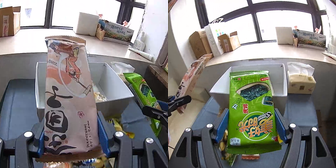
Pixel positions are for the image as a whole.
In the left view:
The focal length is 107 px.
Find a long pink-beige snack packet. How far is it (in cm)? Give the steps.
Position in the image: (70, 96)
Edge pixels: (45, 96), (93, 95)
Span in the image = √((93 − 45)² + (96 − 95)²) = 48 px
Actual span ≈ 4.7 cm
Depth = focal length × actual span ÷ span in the image = 107 × 4.7 ÷ 48 = 10.5 cm
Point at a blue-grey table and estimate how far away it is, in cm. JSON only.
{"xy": [20, 104], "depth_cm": 35.2}
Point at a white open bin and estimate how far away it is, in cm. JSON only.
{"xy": [112, 84], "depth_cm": 40.7}
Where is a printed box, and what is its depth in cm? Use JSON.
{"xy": [117, 31], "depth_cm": 71.7}
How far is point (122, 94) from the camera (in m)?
0.352
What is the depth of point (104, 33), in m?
0.675
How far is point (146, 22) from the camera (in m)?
0.611
